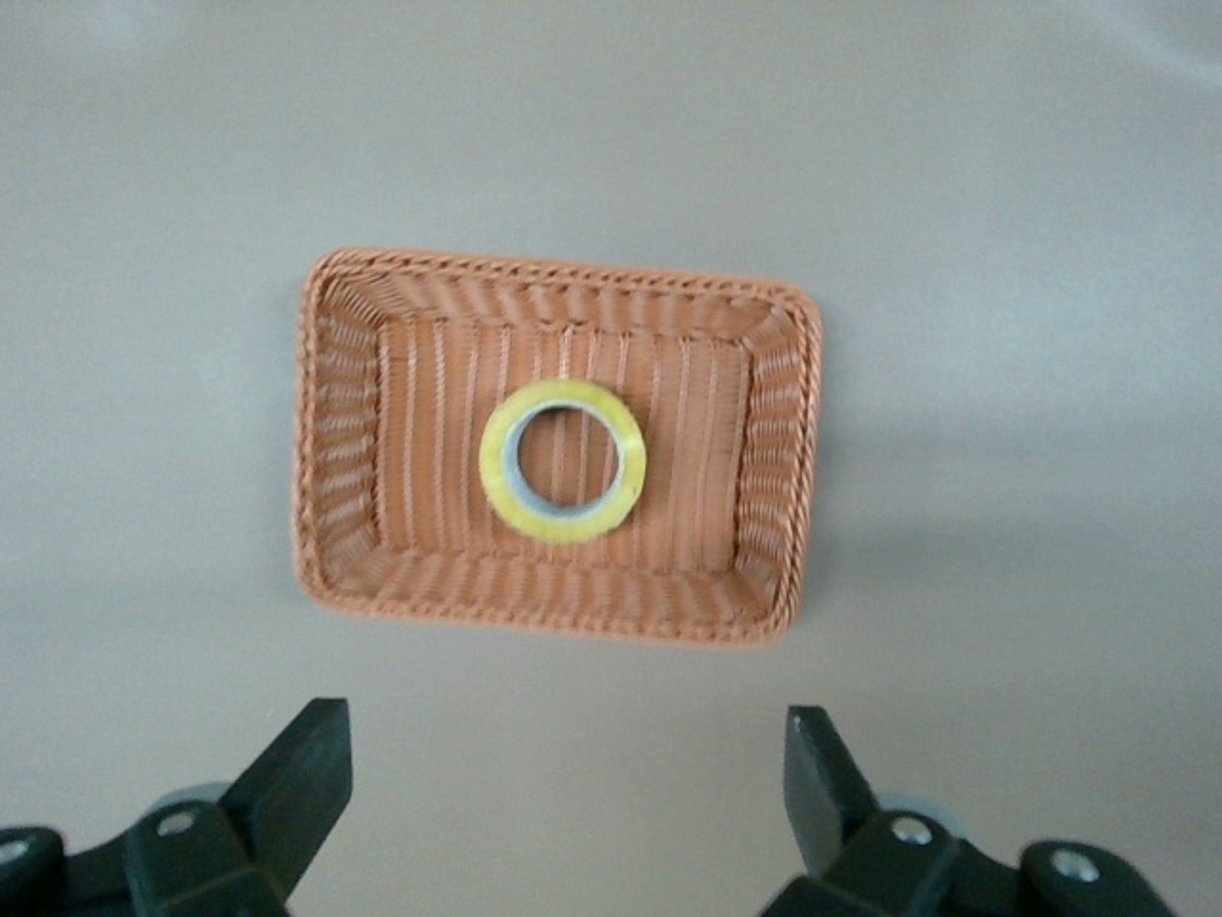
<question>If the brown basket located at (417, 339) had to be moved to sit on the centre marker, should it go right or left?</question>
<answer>right</answer>
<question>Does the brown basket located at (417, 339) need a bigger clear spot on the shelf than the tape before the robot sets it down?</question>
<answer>yes</answer>
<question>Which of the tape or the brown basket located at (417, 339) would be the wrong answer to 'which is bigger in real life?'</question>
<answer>the tape</answer>
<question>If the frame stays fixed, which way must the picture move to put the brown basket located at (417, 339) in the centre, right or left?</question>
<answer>right</answer>
